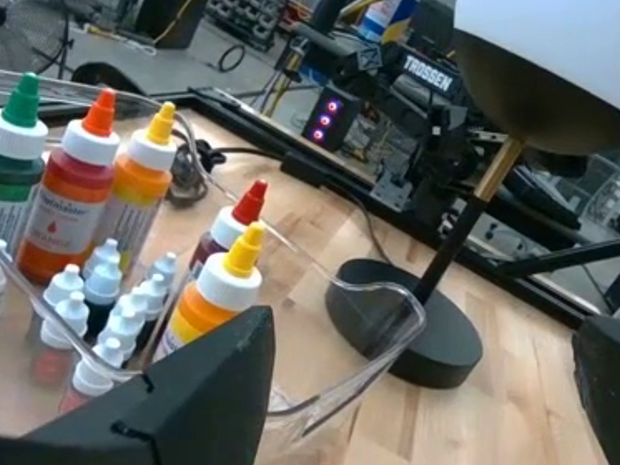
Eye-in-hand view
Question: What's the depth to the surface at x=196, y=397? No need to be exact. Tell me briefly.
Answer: The camera is separated from the surface at x=196, y=397 by 7 centimetres.

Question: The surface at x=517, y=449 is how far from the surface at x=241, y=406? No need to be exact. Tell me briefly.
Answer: The distance from the surface at x=241, y=406 to the surface at x=517, y=449 is 45 centimetres.

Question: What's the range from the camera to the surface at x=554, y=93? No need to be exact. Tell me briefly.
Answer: Measured from the camera, the surface at x=554, y=93 is 39 centimetres away.

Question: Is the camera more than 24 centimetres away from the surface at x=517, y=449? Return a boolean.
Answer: True

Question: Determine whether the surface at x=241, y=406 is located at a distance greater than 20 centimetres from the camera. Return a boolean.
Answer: False

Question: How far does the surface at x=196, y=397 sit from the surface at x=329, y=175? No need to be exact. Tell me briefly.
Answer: The distance from the surface at x=329, y=175 to the surface at x=196, y=397 is 81 centimetres.

